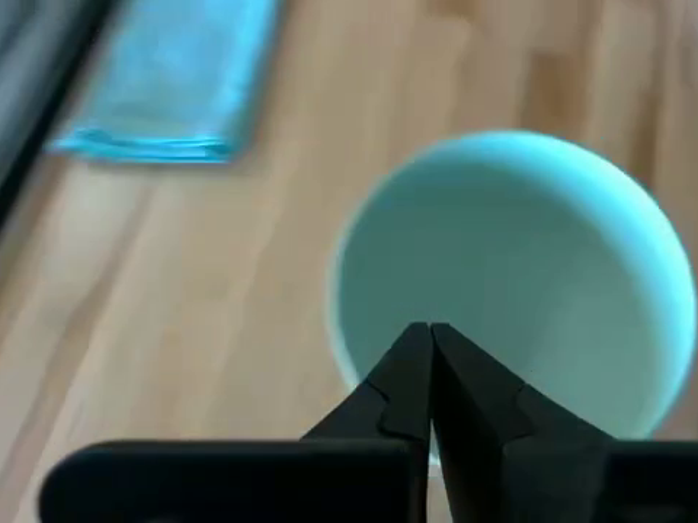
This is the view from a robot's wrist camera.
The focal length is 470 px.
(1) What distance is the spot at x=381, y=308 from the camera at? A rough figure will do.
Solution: 9 in
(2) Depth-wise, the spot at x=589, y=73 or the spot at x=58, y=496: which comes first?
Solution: the spot at x=58, y=496
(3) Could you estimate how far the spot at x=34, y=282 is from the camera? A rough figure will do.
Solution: 13 in
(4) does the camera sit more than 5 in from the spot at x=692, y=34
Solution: yep
